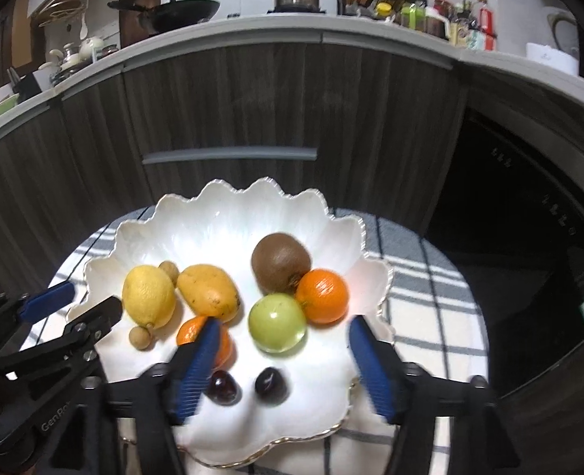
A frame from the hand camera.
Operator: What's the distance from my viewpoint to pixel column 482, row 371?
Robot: 17.5 cm
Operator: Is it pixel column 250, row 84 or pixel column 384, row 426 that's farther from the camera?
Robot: Pixel column 250, row 84
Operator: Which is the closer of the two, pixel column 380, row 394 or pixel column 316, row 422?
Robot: Pixel column 380, row 394
